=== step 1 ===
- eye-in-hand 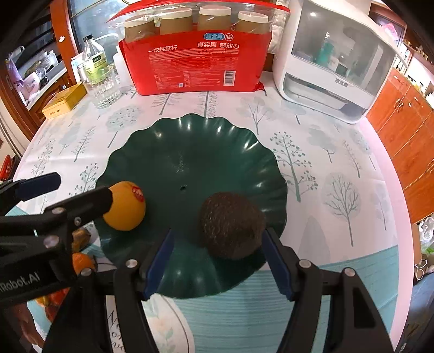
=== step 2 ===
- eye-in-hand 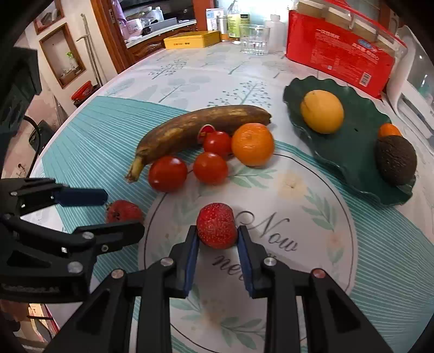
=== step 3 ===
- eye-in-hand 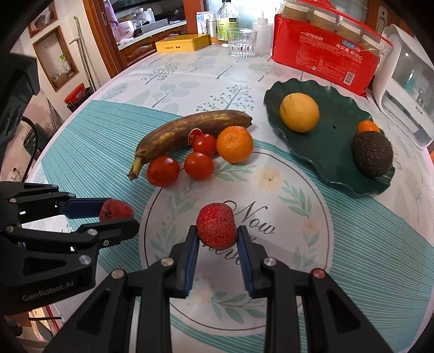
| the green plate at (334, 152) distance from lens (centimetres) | 18 |
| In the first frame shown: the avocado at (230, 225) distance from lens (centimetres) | 13 |
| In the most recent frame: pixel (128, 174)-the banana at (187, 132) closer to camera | pixel (128, 174) |
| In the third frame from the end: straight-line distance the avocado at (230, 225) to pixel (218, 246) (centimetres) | 2 |
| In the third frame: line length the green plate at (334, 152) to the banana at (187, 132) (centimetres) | 19 |
